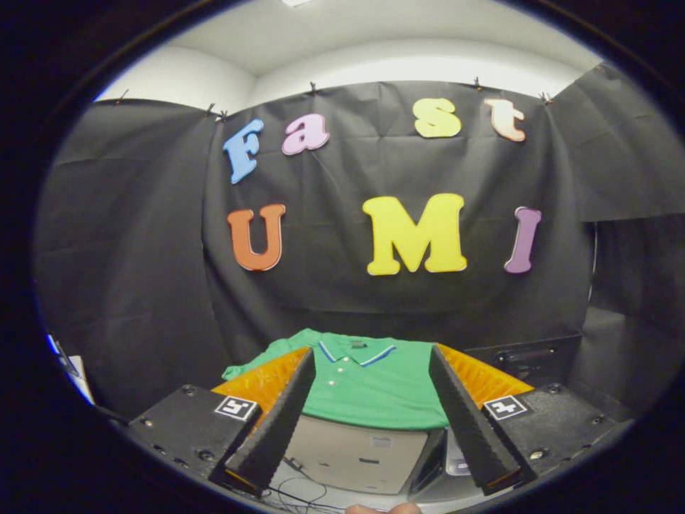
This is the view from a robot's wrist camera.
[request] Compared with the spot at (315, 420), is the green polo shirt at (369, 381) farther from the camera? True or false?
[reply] true
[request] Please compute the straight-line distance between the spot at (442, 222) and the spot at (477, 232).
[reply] 5.7 in
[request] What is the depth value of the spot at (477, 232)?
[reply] 28.6 in
